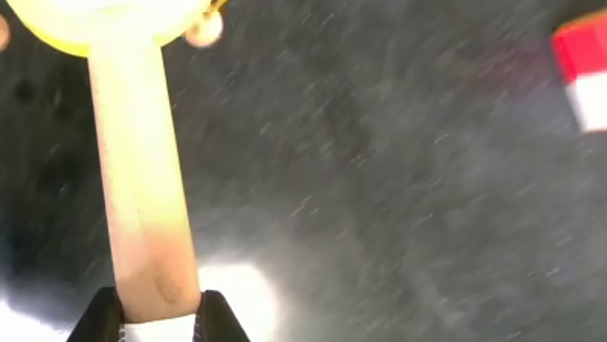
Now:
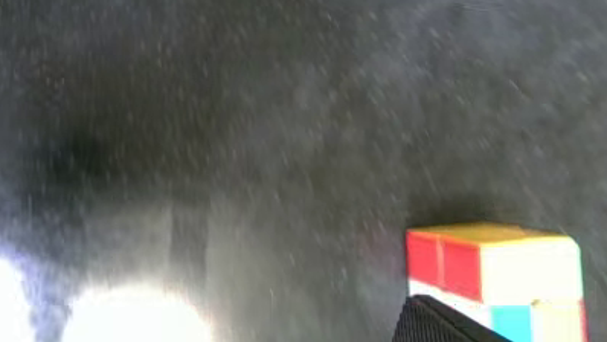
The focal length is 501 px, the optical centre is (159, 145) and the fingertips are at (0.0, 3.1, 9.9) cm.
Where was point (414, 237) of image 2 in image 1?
[564, 35]
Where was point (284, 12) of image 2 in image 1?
out of view
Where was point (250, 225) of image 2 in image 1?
[393, 79]
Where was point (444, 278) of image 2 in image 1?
out of view
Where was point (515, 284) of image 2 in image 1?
out of view
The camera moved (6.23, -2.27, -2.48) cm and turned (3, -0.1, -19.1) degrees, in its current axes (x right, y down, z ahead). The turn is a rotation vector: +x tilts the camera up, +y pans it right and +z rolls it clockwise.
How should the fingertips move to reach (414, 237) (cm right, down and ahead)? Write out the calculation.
In image 1: (564, 35)
Lens distortion: small
Without the rotation = (564, 35) rotated by (-3, 0.1, 19.1) degrees = (574, 199)
Disparity in x = 574 - 414 = 160 px
Pixels from centre = 574 - 159 = 415 px
Depth = (focal length * move right - pixels from centre * move ahead) / disparity = (501 * 6.23 - 415 * (-2.48)) / 160 = (3121.23 - (-1029.2)) / 160 = 4150.43 / 160 = 25.9 cm
Right of the camera = (x - centre x) * depth / focal length = (414 - 159) * 25.9 / 501 = 13.2 cm
Down from the camera = (y - centre y) * depth / focal length = (237 - 145) * 25.9 / 501 = 4.8 cm
From the fingertips = (right, down, depth) - fingertips = (13.2, 4.8, 25.9) - (0.0, 3.1, 9.9) = (13.2, 1.7, 16.0) cm
Is that point where the fingertips would close? no
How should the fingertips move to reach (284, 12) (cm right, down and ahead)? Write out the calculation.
In image 1: out of view, so can't triangulate
Depth by eye: about 25.7 cm
Right of the camera = (x - centre x) * depth / focal length = (284 - 159) * 25.7 / 501 = 6.4 cm
Down from the camera = (y - centre y) * depth / focal length = (12 - 145) * 25.7 / 501 = -6.8 cm
From the fingertips = (right, down, depth) - fingertips = (6.4, -6.8, 25.7) - (0.0, 3.1, 9.9) = (6.4, -9.9, 15.8) cm
Is that point where the fingertips would close? no
